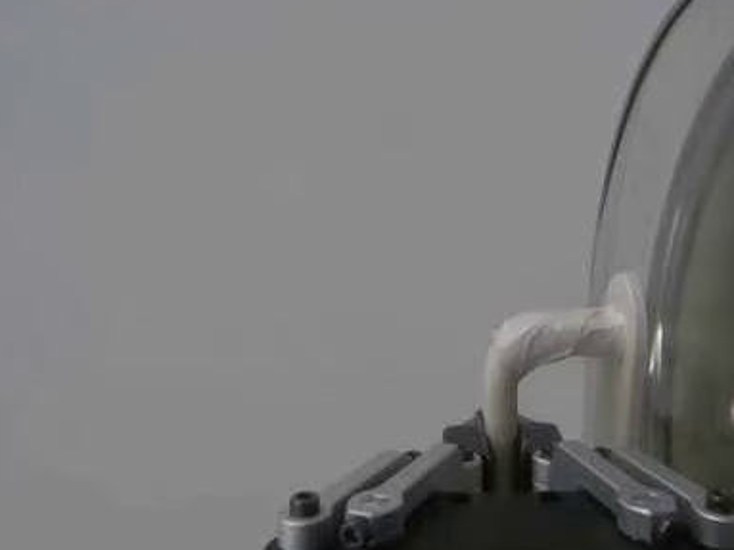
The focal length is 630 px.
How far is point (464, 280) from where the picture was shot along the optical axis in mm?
518

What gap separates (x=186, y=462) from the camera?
0.537m

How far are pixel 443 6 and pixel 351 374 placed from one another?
31.3 centimetres

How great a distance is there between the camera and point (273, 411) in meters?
0.531

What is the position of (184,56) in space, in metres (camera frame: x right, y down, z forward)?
(-0.144, -0.175, 0.535)

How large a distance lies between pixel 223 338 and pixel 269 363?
4.2 centimetres

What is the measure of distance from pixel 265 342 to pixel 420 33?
28.3 cm

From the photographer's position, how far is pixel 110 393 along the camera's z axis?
1.782 ft

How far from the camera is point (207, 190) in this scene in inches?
21.06

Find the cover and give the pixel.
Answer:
[688,236]

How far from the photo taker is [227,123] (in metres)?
0.533

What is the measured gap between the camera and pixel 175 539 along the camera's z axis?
21.17 inches

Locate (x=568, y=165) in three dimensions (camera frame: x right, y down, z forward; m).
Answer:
(0.169, -0.092, 0.512)

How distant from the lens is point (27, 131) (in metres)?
0.546

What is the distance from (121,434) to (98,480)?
0.042 meters
